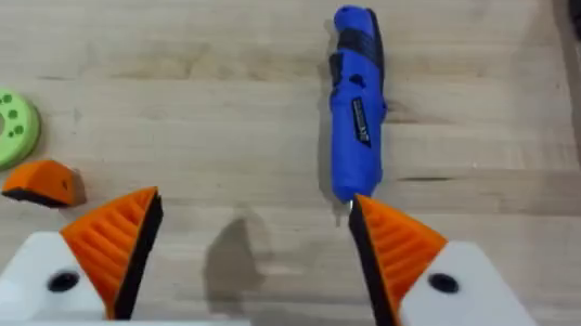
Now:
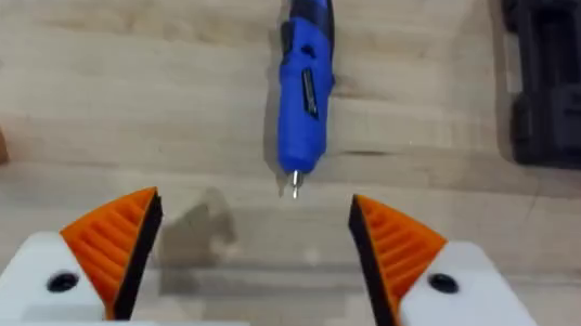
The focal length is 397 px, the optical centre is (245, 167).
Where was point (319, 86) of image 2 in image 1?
[370, 113]
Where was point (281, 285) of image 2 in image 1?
[343, 316]
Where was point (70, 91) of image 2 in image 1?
[138, 135]
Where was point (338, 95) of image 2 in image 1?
[394, 122]
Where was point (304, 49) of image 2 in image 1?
[352, 78]
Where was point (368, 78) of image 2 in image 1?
[423, 102]
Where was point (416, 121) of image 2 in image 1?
[480, 143]
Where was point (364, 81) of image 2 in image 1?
[420, 105]
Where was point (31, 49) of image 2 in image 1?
[104, 99]
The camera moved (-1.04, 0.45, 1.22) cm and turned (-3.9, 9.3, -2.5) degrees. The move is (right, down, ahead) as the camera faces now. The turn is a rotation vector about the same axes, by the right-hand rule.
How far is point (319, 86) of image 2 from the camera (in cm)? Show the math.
In image 1: (370, 113)
Lens distortion: small
Without the rotation = (370, 113) rotated by (3.9, -9.3, 2.5) degrees = (306, 92)
Parallax in x = 306 - 319 = -13 px
Pixels from centre = 306 - 245 = 61 px
Depth = (focal length * move right - pixels from centre * move ahead) / parallax = (397 * (-1.04) - 61 * 1.22) / (-13) = (-412.88 - 74.42) / (-13) = -487.3 / (-13) = 37.5 cm
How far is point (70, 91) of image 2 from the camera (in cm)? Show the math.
In image 1: (138, 135)
Lens distortion: small
Without the rotation = (138, 135) rotated by (3.9, -9.3, 2.5) degrees = (66, 98)
Parallax in y = 98 - 91 = 7 px, too small to triangulate
Depth by eye ≈ 37.5 cm
